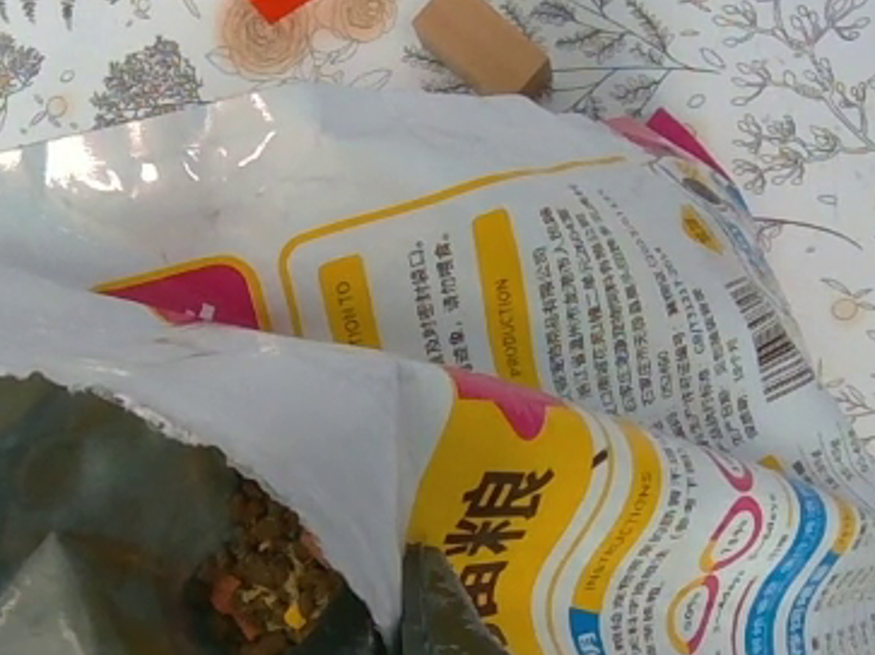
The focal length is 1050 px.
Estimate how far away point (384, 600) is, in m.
0.120
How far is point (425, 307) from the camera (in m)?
0.188
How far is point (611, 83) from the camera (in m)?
0.405
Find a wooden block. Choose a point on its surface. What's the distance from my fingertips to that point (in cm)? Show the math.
Where the fingertips would meet: at (402, 571), depth ≈ 14.9 cm
Wooden block: at (464, 32), depth ≈ 39.1 cm
Ahead = object depth - fingertip depth = 39.1 - 14.9 = 24.2 cm
Right of the fingertips ≈ 2.2 cm
Down from the fingertips ≈ -17.3 cm
Total distance = √(ahead² + right² + down²) = √(24.2² + 2.2² + (-17.3)²) = 29.8 cm
